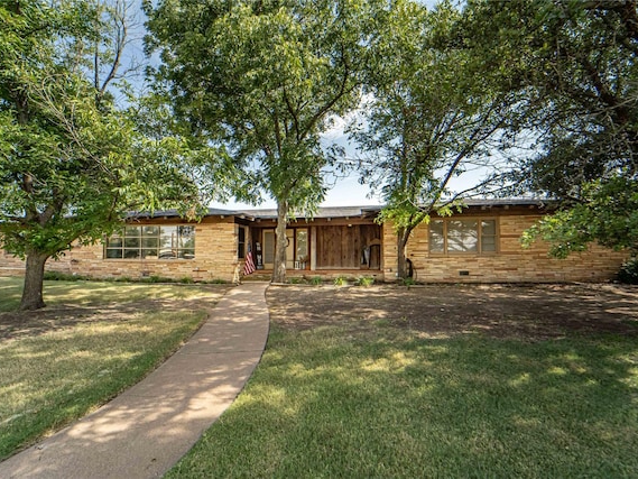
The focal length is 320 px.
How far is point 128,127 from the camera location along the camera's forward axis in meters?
5.69

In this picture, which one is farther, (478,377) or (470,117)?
(470,117)

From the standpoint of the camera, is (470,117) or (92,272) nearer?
(470,117)

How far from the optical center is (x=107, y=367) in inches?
170

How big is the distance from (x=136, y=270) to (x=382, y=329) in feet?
41.7

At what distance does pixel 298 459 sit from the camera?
94.7 inches

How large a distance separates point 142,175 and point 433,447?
5.93 meters

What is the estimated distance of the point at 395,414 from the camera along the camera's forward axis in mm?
3008

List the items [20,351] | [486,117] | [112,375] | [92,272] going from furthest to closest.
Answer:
1. [92,272]
2. [486,117]
3. [20,351]
4. [112,375]

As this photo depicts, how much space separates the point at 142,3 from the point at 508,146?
11494 millimetres

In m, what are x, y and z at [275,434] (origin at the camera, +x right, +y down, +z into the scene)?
(-0.37, 1.66, 2.71)

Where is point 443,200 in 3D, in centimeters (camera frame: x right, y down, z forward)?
(408, -129, 1035)

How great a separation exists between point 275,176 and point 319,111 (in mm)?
3228

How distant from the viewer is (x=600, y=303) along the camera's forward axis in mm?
7648

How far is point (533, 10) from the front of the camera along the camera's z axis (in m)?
4.57

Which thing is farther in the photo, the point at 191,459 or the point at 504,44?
the point at 504,44

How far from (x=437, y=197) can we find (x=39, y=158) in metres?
8.70

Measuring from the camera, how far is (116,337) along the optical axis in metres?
5.67

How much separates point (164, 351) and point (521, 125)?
7817 millimetres

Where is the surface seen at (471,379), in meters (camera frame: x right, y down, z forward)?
(1.78, 1.63, 3.68)

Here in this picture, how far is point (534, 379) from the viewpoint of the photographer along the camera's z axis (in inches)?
143

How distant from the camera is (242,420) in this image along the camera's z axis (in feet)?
9.68

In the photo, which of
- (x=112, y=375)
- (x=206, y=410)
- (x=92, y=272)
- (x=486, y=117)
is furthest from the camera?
(x=92, y=272)
